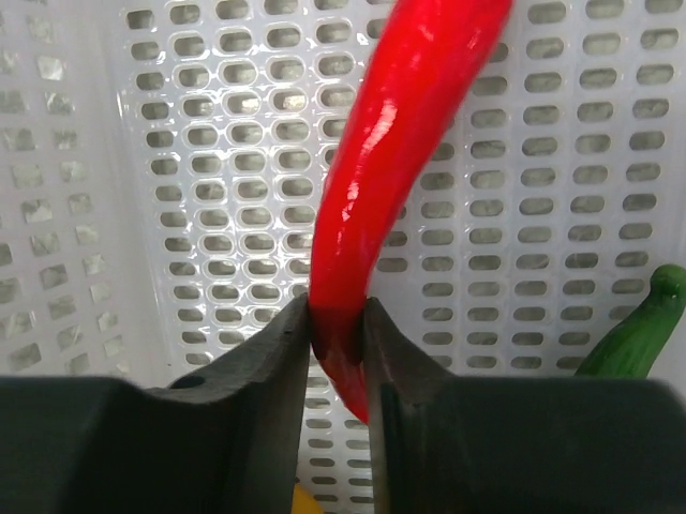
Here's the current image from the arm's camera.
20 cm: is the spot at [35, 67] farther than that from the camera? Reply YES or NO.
NO
